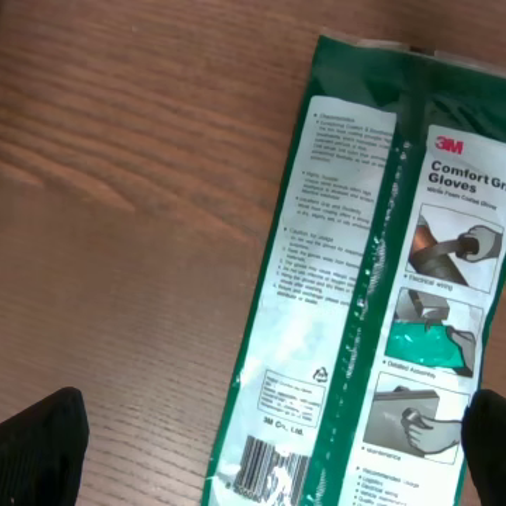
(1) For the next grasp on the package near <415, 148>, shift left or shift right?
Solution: right
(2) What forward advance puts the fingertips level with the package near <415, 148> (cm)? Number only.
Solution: 18.4
